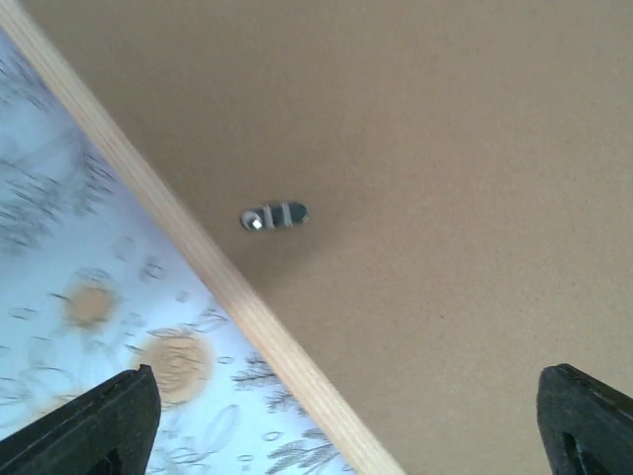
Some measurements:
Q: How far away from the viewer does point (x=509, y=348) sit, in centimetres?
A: roughly 19.2 centimetres
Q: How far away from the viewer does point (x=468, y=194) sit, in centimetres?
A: roughly 19.1 centimetres
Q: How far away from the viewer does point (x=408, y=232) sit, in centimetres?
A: roughly 18.4 centimetres
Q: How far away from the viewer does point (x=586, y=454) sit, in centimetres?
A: roughly 7.6 centimetres
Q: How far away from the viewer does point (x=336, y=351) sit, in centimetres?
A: roughly 17.4 centimetres
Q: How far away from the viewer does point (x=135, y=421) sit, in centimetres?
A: roughly 8.8 centimetres
